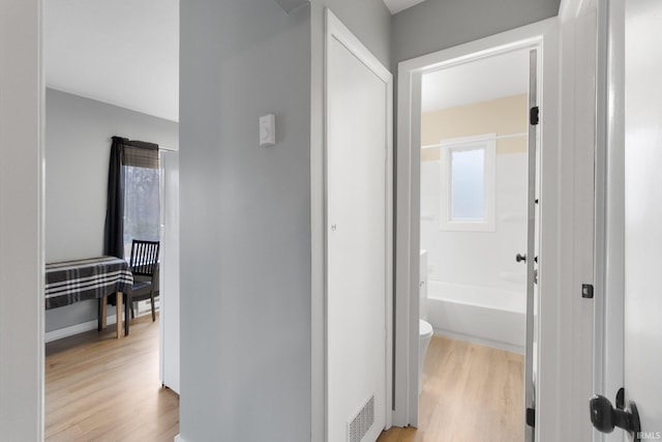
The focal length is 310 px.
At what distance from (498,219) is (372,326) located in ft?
8.35

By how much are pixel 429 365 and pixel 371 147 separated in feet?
6.49

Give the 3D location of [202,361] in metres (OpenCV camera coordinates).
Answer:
(-0.66, 0.72, 1.58)

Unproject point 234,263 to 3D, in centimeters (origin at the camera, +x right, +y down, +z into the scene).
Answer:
(-45, 20, 142)

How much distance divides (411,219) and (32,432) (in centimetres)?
171

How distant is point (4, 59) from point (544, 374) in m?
2.01

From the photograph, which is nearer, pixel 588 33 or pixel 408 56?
pixel 588 33

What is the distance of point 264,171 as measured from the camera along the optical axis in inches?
51.5

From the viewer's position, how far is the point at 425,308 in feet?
10.1

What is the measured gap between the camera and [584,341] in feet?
4.48

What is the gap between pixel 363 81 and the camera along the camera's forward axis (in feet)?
5.16

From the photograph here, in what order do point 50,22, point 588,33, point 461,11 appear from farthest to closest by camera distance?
point 50,22, point 461,11, point 588,33

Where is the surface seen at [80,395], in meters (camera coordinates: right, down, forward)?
(-1.82, 1.27, 2.22)

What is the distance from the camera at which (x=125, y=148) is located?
12.4ft

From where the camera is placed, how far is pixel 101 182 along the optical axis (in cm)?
362

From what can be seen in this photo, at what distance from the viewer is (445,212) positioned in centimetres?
385

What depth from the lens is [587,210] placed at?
1354 millimetres

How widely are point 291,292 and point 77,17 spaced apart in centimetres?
233

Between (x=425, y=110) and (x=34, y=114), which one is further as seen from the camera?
(x=425, y=110)

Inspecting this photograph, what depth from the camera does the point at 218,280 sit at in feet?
4.90

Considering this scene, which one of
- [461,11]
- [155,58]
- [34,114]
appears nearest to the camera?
[34,114]

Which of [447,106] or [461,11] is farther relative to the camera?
[447,106]

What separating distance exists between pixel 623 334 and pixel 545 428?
3.98ft
